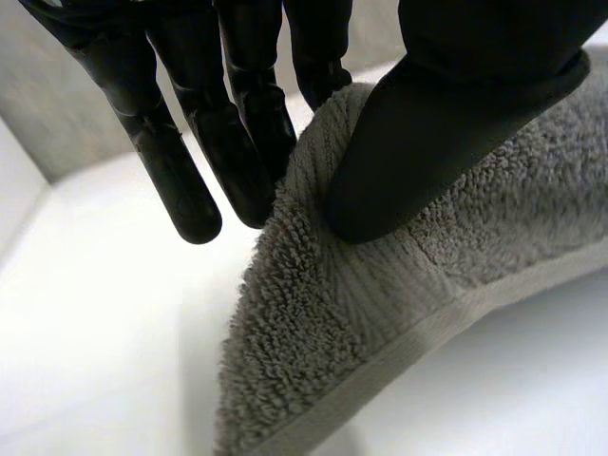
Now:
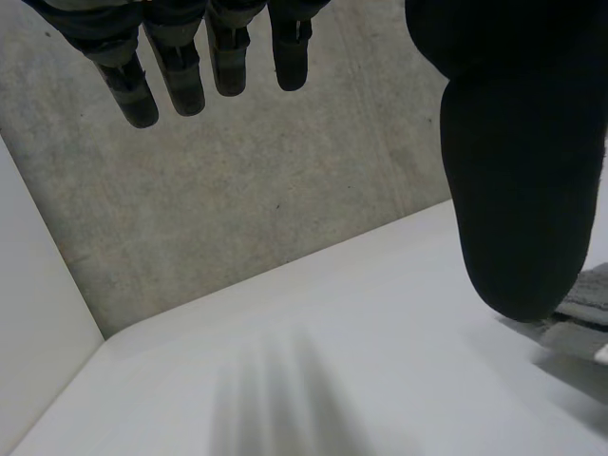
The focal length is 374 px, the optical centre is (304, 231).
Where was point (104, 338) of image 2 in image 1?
[49, 182]
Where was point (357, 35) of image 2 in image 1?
out of view
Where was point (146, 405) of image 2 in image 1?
[109, 235]
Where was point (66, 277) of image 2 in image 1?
out of view
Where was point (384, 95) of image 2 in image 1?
out of view
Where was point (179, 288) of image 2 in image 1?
[120, 139]
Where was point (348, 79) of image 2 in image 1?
out of view
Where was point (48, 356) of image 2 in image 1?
[2, 197]
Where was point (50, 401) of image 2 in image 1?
[16, 235]
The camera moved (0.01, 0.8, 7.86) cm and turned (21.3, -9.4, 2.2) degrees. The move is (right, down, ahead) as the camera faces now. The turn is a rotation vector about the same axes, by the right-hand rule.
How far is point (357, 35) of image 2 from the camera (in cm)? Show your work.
Same point in image 1: out of view, so can't triangulate
Depth ≈ 62.6 cm
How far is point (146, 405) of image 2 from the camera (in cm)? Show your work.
Same point in image 1: (109, 235)
Lens distortion: small
Corrected for the turn = (109, 235) rotated by (-21.3, 9.4, -2.2) degrees = (173, 383)
Disparity in x = 173 - 146 = 27 px
Pixels from centre = 173 - 304 = -131 px
Depth = (focal length × move right - pixels from centre × move ahead) / disparity = (374 × 0.01 - (-131) × 7.86) / 27 = (3.74 - (-1029.66)) / 27 = 1033.4 / 27 = 38.3 cm
